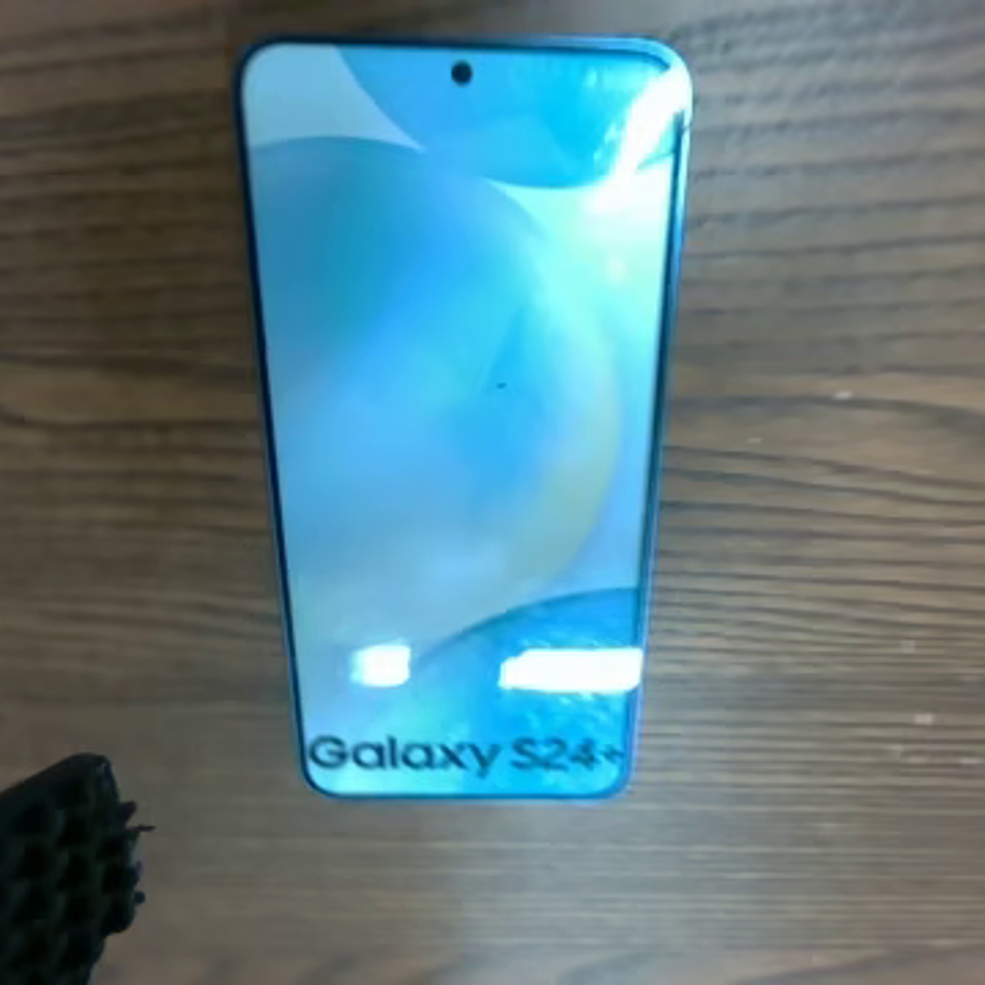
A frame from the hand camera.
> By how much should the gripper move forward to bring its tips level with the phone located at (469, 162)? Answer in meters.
0.089 m.
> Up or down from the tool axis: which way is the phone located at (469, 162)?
Up.
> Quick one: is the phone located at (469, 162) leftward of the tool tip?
Yes.
